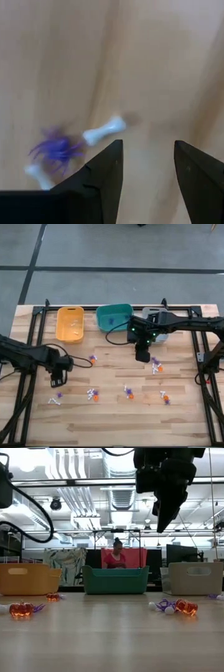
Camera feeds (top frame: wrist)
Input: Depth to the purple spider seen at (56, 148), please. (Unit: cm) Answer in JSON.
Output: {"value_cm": 12.7}
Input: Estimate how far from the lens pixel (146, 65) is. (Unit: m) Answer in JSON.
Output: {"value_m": 0.106}
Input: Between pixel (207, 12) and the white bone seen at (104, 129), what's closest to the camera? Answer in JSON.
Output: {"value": "pixel (207, 12)"}
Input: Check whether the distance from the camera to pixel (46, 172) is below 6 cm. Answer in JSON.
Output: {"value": false}
